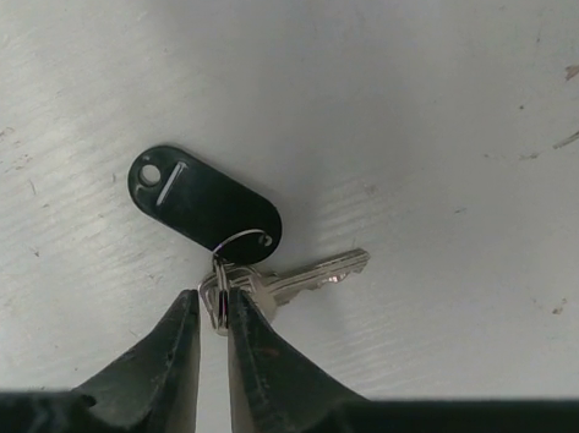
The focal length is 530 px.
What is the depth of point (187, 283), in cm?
16.7
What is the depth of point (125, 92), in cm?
14.8
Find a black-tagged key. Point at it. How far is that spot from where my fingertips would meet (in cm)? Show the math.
Where the fingertips would meet: pixel (212, 301), depth: about 14.9 cm
Black-tagged key: pixel (185, 193), depth: about 15.5 cm
Ahead = object depth - fingertip depth = 15.5 - 14.9 = 0.6 cm
Right of the fingertips: about -0.8 cm
Down from the fingertips: about -3.1 cm
Straight-line distance = sqrt(ahead^2 + right^2 + down^2) = sqrt(0.6^2 + (-0.8)^2 + (-3.1)^2) = 3.3 cm
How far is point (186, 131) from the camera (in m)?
0.150
